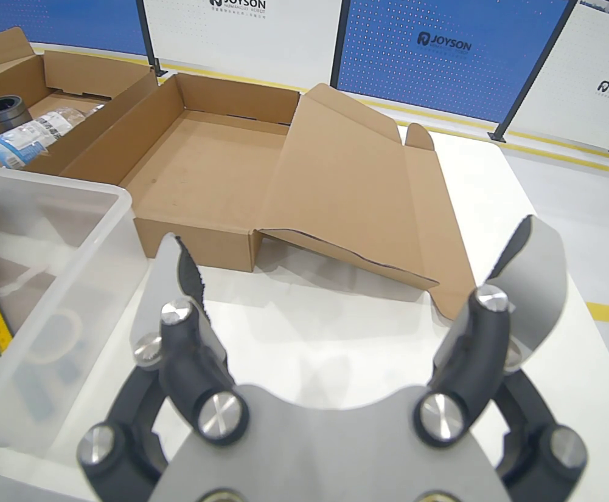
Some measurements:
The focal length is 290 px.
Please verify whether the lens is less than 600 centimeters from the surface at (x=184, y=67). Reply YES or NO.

YES

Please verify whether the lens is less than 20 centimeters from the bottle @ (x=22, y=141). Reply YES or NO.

NO

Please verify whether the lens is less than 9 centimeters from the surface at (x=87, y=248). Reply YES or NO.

NO

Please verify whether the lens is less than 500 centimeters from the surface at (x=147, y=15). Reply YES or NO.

YES

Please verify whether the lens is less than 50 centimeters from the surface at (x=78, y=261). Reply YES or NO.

YES

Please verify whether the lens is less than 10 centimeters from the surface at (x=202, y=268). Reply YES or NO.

NO

